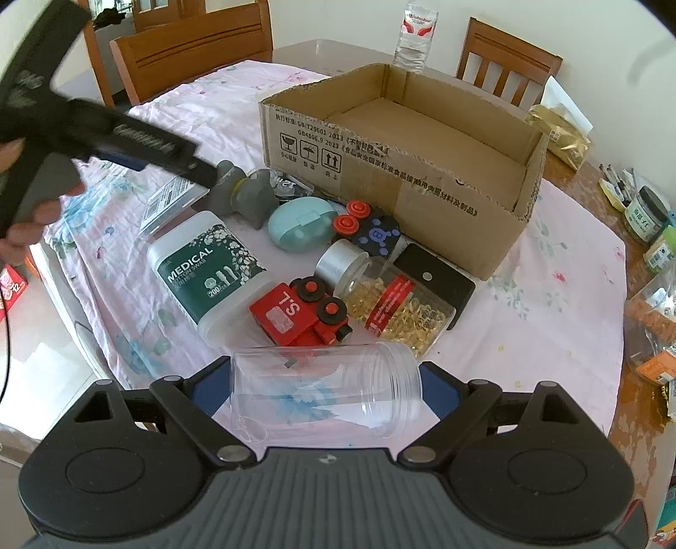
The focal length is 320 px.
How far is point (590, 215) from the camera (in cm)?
33.1
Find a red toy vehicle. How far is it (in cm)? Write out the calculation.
Position in the image: (296, 315)
Endpoints: (272, 340), (331, 296)
Size in pixels = sqrt((331 - 272)**2 + (340 - 296)**2) = 74 px
Physical size ~ 4.6 cm
Distance = focal length * physical size / size in pixels = 320 * 4.6 / 74 = 19.9 cm
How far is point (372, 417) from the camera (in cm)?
12.5
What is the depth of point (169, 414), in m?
0.067
